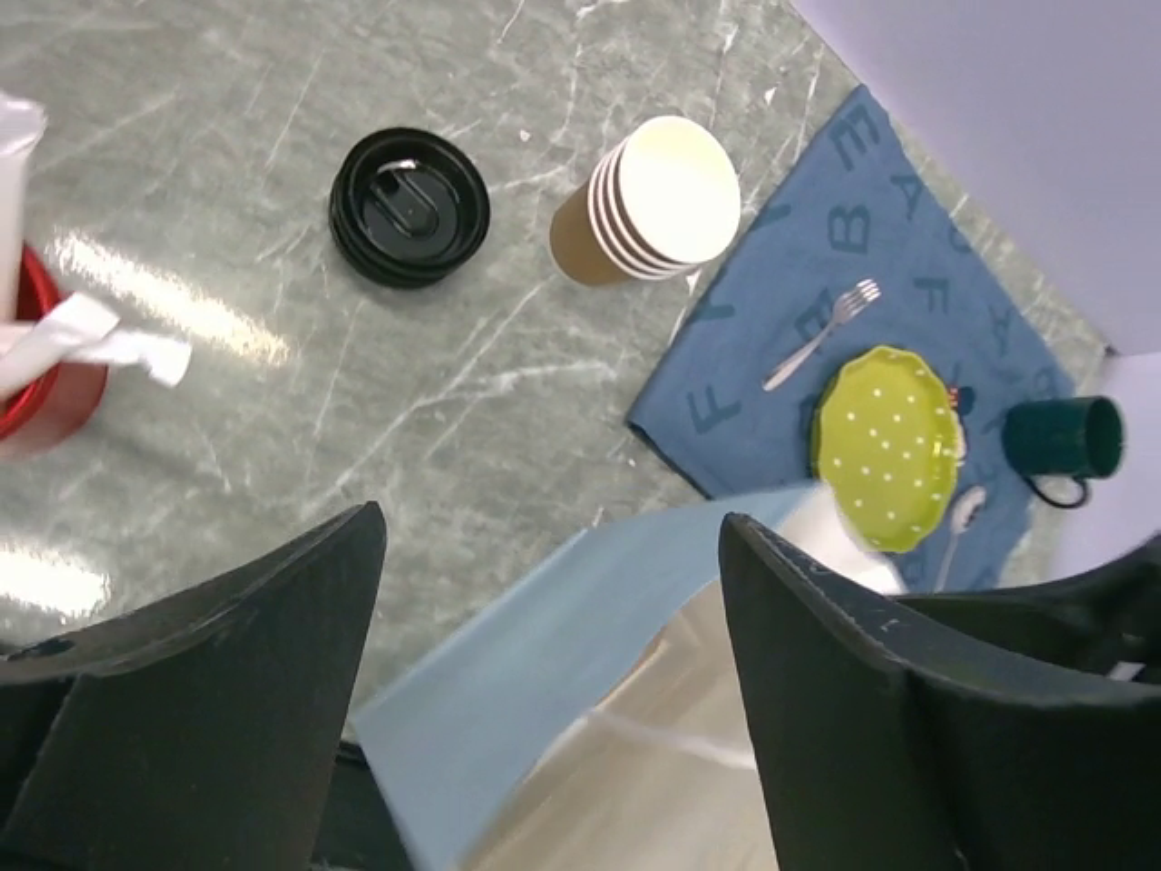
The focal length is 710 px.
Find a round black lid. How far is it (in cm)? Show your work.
Position in the image: (409, 195)
Edges: (358, 143), (452, 269)
Apparent size = sqrt((452 - 358)^2 + (269 - 143)^2) = 157 px
Real size: about 8.8 cm
Depth = focal length * real size / apparent size = 710 * 8.8 / 157 = 39.8 cm
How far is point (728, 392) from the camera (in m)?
0.59
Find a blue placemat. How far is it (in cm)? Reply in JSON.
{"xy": [853, 216], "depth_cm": 67.0}
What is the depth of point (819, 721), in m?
0.09
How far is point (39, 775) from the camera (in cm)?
5.7
